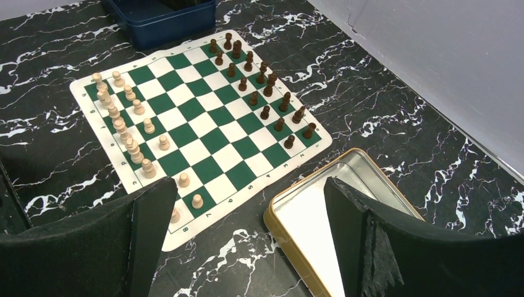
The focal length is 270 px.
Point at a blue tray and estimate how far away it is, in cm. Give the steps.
Pixel: (153, 25)
Endpoints: (118, 24), (214, 24)
Span in the image = 214 − 118 = 96 px
Physical span ≈ 18.3 cm
Distance from the camera = focal length × physical span / span in the image = 270 × 18.3 / 96 = 51.5 cm
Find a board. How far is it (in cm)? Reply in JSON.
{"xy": [228, 151], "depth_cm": 43.7}
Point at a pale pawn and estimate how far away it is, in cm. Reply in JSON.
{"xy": [118, 81], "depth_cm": 45.6}
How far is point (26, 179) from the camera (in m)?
0.365
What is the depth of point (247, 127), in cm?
46.7
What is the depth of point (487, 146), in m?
0.553
